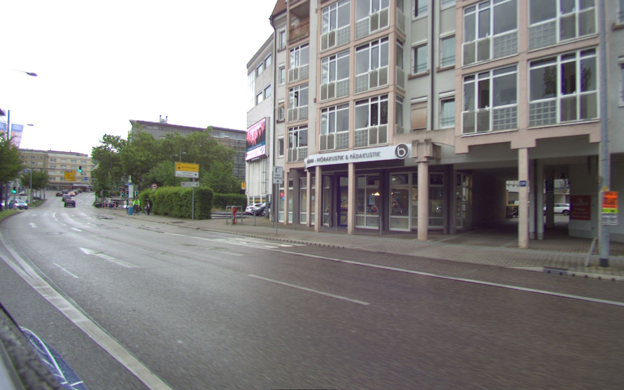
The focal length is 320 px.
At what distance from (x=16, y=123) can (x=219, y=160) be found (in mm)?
37349

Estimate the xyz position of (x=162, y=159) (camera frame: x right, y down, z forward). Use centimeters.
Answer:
(-3066, -701, 6846)

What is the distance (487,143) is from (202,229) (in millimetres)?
17768

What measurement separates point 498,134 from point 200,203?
874 inches

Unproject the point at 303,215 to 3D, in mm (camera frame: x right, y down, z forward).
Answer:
(-243, 1526, 23659)

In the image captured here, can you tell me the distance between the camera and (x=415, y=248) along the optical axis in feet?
41.8

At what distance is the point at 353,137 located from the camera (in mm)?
16718

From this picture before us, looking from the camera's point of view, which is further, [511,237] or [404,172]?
[404,172]

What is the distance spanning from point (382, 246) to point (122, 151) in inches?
2478

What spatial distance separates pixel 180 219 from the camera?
30.7 metres

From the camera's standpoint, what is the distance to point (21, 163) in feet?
97.5

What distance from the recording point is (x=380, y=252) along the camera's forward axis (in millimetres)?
12098

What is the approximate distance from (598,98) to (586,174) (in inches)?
217

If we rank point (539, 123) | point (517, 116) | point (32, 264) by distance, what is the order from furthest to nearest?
point (539, 123) > point (517, 116) > point (32, 264)

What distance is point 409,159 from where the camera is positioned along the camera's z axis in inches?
578

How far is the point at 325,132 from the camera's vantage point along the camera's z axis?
1936 centimetres

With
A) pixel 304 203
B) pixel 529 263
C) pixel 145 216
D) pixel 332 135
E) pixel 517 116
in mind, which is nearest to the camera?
pixel 529 263

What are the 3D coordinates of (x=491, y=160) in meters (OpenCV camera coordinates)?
(7.73, -1.34, 13.57)

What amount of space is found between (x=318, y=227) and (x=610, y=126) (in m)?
15.6

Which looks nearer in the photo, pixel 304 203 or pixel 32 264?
pixel 32 264

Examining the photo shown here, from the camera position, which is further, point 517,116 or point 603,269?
point 517,116

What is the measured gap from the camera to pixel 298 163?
2232cm

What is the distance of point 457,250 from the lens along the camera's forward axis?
1173 centimetres
